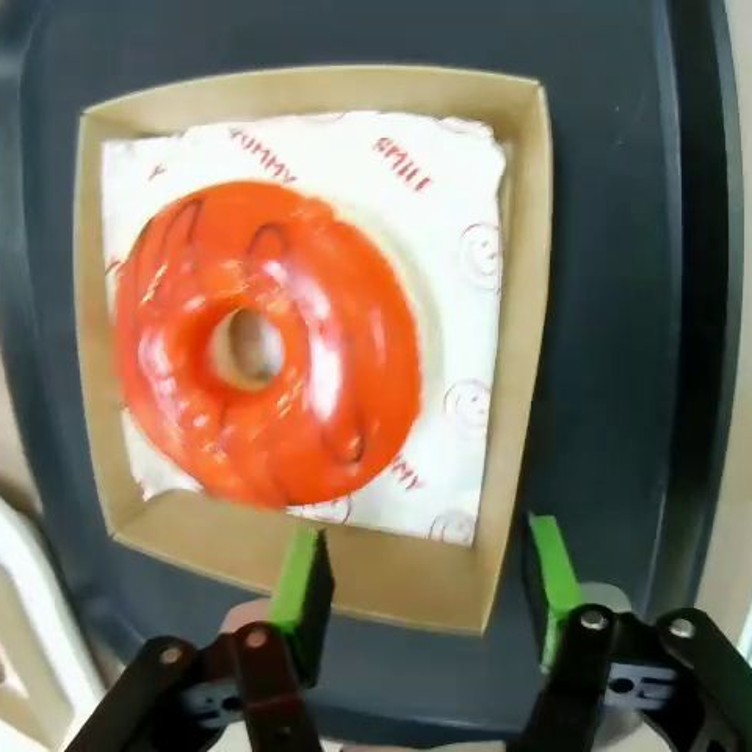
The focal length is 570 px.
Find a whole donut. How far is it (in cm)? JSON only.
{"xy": [267, 249], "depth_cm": 13.0}
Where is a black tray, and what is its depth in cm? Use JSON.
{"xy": [625, 437], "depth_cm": 15.8}
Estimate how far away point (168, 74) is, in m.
0.165
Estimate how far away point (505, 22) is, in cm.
13.4
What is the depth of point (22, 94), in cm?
18.5
